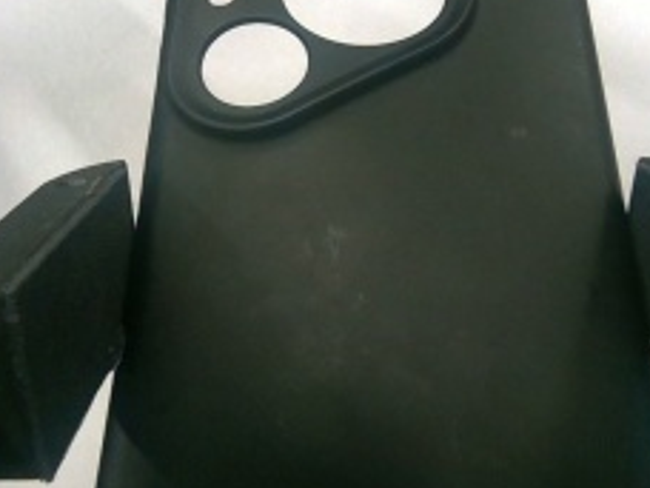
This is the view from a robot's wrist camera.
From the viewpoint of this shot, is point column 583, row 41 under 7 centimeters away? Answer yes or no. No.
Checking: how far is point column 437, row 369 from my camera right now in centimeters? 7.9 centimeters.
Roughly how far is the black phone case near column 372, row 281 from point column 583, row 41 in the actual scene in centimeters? 5.2 centimeters.
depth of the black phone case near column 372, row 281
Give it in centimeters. 8.2 centimeters.
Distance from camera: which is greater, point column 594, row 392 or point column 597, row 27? Point column 597, row 27.
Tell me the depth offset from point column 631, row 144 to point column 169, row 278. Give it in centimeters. -7.8 centimeters.
